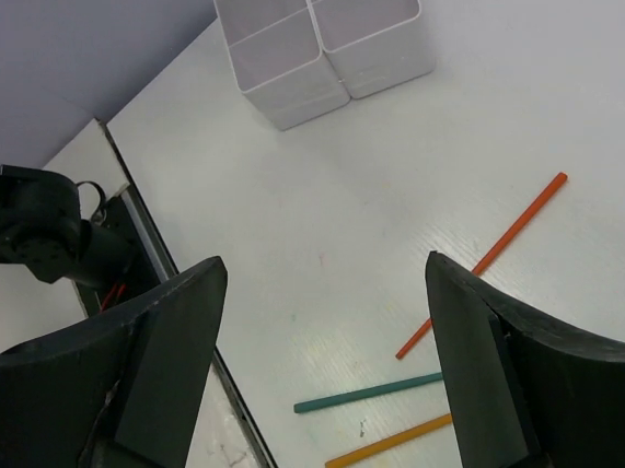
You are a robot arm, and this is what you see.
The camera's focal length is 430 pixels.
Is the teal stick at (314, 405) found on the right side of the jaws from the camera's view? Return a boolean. False
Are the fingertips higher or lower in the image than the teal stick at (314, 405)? In the image, the fingertips appear higher than the teal stick at (314, 405).
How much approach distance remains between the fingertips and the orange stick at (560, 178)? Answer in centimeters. About 14.3 cm.
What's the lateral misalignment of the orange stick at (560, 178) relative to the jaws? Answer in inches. For the orange stick at (560, 178): 6.8 in right.
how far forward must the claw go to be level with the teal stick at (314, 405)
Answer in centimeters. Close to 1.5 cm.
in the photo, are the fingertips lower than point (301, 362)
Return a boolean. False.
